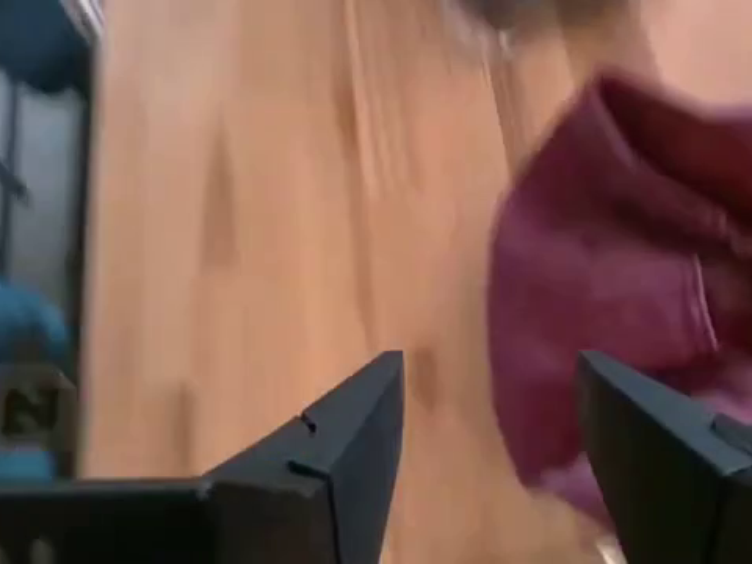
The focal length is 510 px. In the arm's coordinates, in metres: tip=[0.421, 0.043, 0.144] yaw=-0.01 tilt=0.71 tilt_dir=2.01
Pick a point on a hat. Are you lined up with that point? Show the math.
Hat: at (691, 314)
Where the gripper would land if lowered straight down: (581, 400)
Offset right in the picture ~ 0.053 m
Offset up in the picture ~ 0.036 m
Picture right, in the arm's axes = (cos(yaw), sin(yaw)) = (cos(-0.01), sin(-0.01)) = (1.000, -0.010)
Picture up, in the arm's axes = (-sin(yaw), cos(yaw)) = (0.010, 1.000)
Move = offset right * picture right + offset up * picture up = 0.053 * (1.000, -0.010) + 0.036 * (0.010, 1.000) = (0.053, 0.035) m
Goal = tip + move = (0.421, 0.043) + (0.053, 0.035) = (0.474, 0.078) m
Distance to move = sqrt(0.053**2 + 0.035**2) = 0.064 m
Lined up (within 0.02 m)? 0.064 >= 0.02, so no
